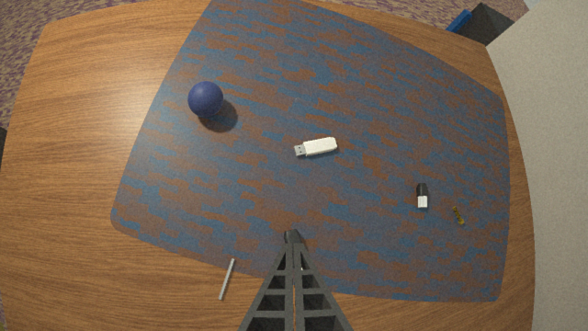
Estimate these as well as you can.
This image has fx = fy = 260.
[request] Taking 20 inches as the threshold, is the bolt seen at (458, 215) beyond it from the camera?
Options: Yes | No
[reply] No
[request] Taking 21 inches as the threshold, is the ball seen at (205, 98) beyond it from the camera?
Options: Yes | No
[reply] No
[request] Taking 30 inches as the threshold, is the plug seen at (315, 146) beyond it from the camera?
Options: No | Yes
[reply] No
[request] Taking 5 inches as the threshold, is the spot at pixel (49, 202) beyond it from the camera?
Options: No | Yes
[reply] Yes
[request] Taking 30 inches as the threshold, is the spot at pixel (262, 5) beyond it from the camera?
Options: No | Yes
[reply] No
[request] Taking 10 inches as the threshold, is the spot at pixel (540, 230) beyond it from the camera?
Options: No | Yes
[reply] Yes
